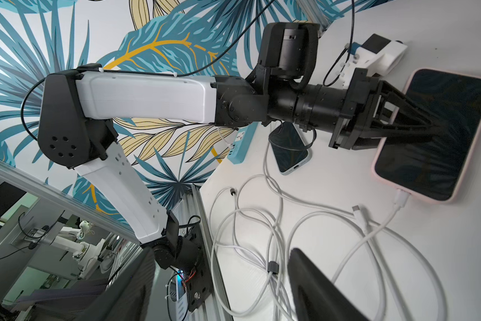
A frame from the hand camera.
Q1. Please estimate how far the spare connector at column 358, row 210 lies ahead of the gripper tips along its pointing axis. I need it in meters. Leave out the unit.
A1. 0.137

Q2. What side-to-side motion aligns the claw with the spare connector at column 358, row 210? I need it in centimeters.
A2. right 18.9

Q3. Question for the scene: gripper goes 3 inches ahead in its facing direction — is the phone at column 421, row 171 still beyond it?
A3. Yes

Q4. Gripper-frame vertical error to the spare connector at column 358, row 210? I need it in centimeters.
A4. down 9.8

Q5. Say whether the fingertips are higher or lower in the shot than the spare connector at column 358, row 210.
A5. Lower

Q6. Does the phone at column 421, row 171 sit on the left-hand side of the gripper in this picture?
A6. No

